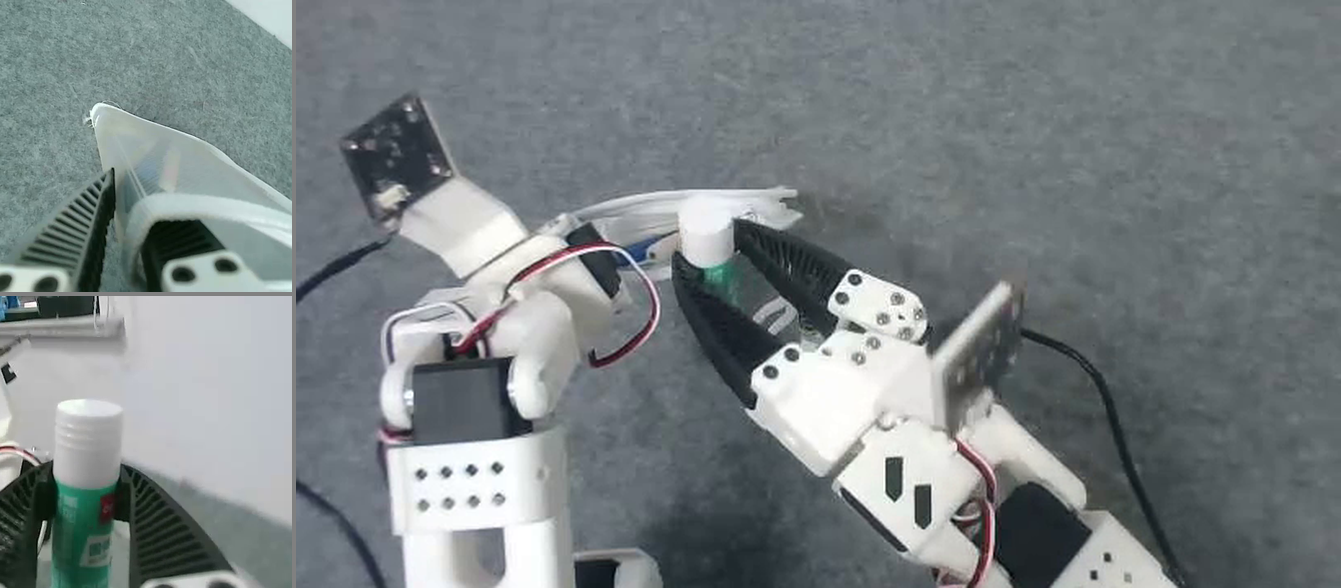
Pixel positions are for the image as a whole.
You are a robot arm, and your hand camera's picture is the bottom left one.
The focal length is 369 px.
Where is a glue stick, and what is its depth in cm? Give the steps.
Pixel: (85, 471)
Endpoints: (56, 495), (114, 497)
Span in pixels = √((114 − 56)² + (497 − 495)²) = 58 px
Actual span ≈ 1.9 cm
Distance from the camera = focal length × actual span ÷ span in pixels = 369 × 1.9 ÷ 58 = 12.1 cm
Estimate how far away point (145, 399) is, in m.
0.656
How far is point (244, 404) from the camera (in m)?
0.519
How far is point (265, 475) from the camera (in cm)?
53.0
